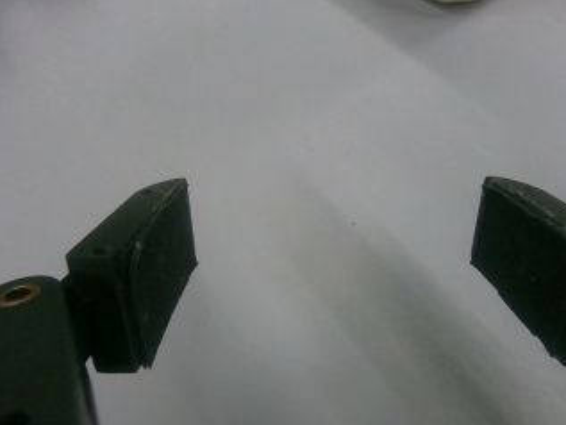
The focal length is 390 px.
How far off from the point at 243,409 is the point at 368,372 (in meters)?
0.041

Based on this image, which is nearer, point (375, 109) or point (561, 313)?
point (561, 313)

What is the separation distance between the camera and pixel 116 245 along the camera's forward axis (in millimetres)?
72

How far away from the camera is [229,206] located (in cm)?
15.9

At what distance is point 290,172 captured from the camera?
160 mm

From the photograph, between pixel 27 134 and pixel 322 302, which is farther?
pixel 27 134

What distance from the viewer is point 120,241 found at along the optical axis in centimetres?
7.3

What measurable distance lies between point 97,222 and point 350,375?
0.121 m

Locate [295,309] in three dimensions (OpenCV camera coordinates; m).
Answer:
(0.005, 0.034, 0.134)

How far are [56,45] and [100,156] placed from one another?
0.101m

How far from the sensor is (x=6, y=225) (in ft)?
0.590

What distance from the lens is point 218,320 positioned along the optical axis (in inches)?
5.45

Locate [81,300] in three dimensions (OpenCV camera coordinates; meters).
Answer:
(-0.036, 0.016, 0.072)

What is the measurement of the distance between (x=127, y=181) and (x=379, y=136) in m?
0.112

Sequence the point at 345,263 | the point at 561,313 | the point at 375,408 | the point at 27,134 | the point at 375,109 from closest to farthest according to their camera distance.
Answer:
the point at 561,313
the point at 375,408
the point at 345,263
the point at 375,109
the point at 27,134

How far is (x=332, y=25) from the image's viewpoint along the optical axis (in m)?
0.195

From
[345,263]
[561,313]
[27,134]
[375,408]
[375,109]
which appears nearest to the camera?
[561,313]

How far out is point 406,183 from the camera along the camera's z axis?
14.7 centimetres

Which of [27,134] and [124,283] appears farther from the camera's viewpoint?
[27,134]

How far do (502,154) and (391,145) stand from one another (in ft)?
0.137

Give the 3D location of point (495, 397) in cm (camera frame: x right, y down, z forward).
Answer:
(6.2, 5.4, 10.9)

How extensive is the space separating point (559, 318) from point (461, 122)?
0.102 metres

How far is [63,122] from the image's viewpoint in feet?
0.670
